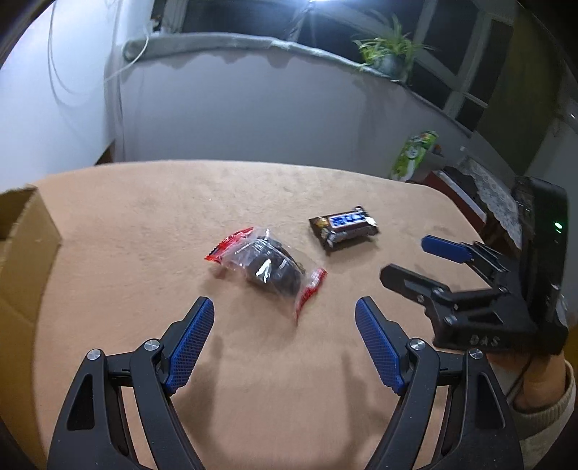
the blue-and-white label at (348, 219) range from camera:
22 centimeters.
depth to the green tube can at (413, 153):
79 centimeters.
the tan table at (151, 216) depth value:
19 centimeters.
